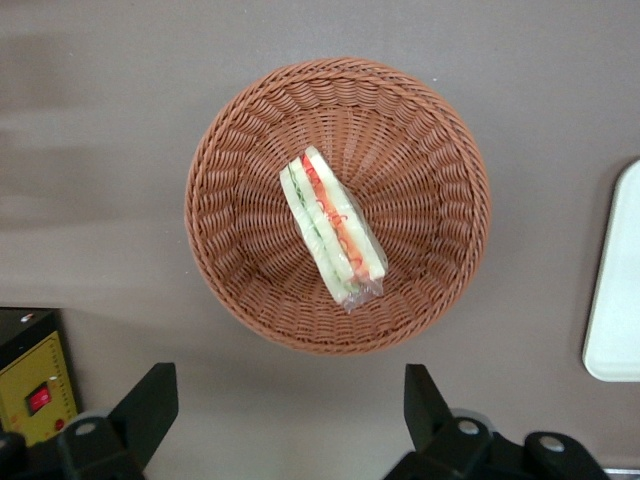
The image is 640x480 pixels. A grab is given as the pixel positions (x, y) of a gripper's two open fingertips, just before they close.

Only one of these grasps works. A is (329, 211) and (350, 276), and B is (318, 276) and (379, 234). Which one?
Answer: B

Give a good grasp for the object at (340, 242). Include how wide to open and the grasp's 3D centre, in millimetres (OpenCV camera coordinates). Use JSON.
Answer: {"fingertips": [[312, 263], [369, 224]], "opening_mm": 62, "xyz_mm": [15, -1, 335]}

